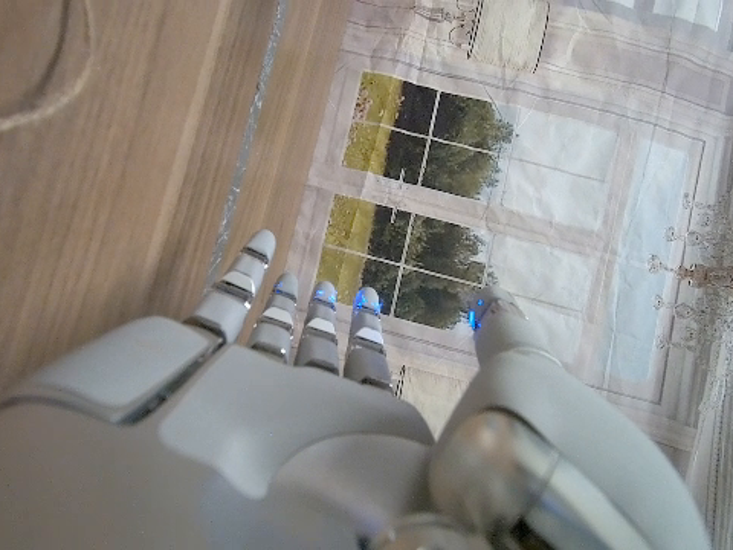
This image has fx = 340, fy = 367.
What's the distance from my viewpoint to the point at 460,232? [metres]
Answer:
0.536 metres.
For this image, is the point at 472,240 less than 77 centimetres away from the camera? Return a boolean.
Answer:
True
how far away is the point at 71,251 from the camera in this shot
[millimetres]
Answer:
125 millimetres.
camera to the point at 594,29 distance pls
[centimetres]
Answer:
57.0 centimetres.
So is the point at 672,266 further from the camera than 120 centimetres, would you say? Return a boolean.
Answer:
False
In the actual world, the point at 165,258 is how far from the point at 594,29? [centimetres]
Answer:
70.4 centimetres.
